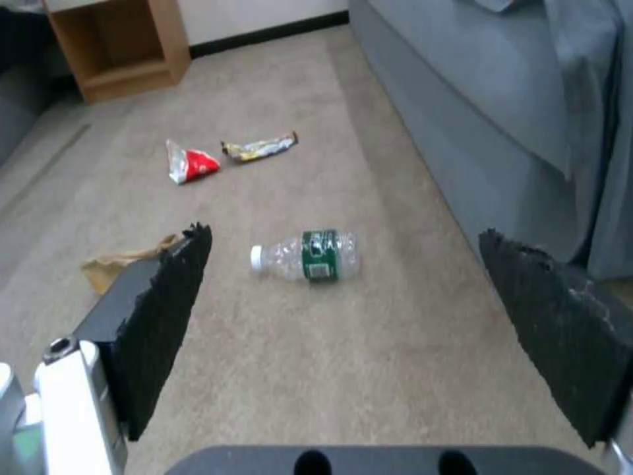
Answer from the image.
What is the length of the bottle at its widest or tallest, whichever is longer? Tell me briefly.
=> I'd guess 17.5 cm.
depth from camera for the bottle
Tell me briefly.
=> It's 49.8 cm away.
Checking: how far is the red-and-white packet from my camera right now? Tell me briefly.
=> Roughly 79.7 cm.
